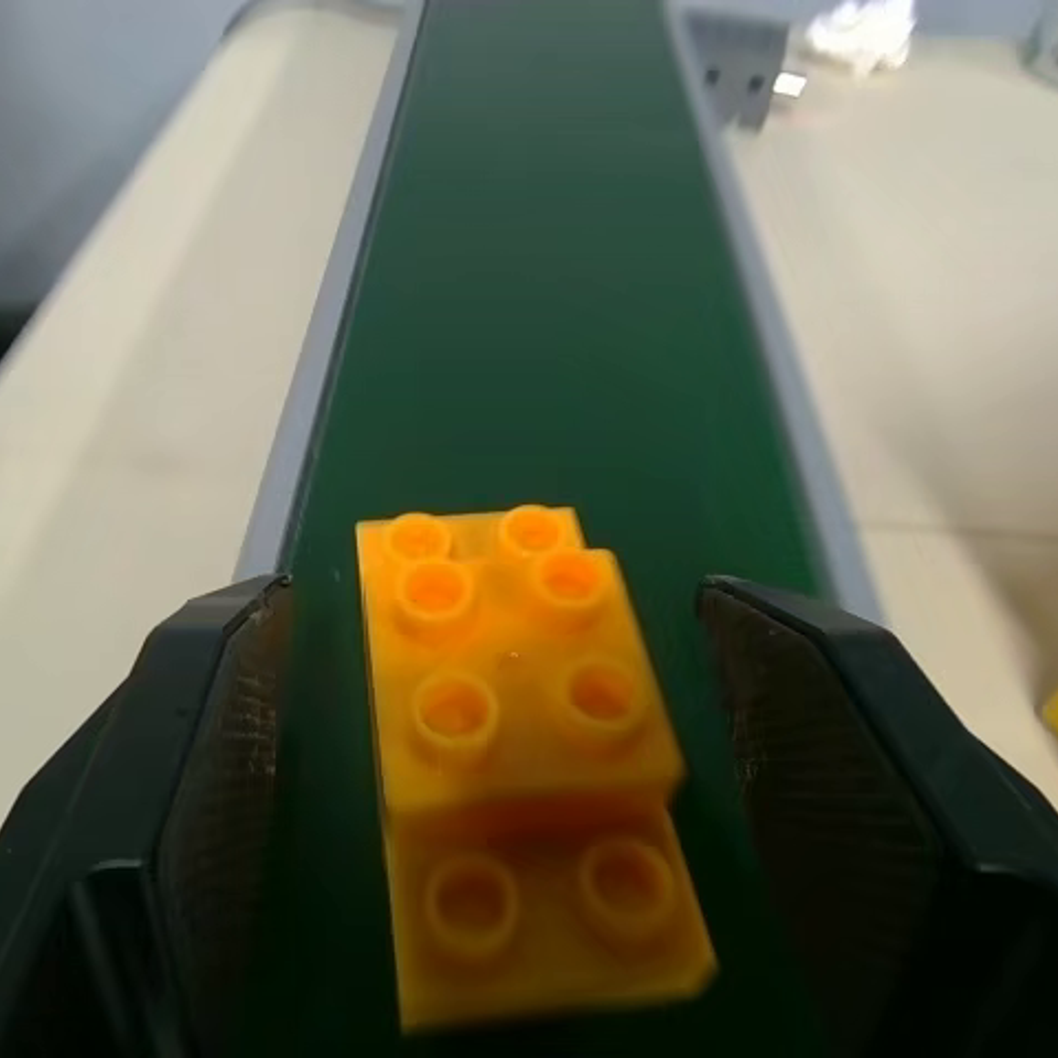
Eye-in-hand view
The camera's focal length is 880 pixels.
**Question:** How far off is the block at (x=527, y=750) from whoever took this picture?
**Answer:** about 8.8 cm

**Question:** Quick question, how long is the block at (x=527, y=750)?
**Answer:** about 5.7 cm

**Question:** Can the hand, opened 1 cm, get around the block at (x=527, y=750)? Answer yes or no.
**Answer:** no

